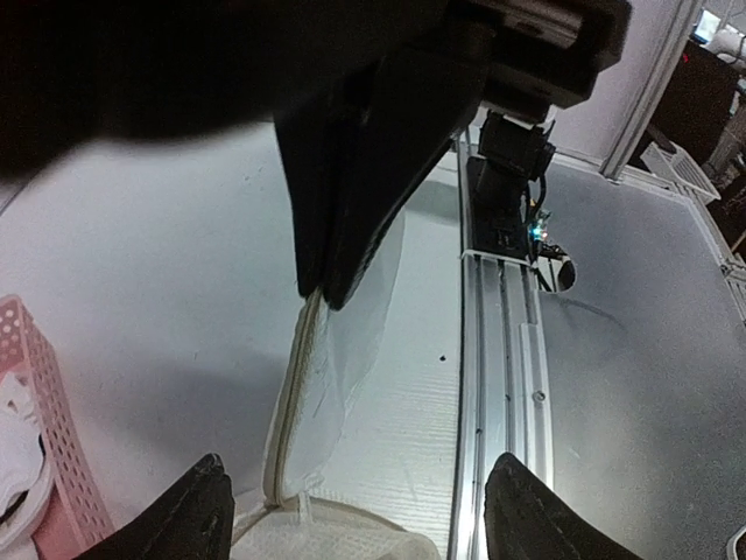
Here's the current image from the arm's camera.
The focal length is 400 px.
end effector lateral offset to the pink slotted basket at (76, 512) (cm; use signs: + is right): -19.8
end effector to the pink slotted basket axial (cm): 4.0
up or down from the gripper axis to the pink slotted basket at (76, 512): down
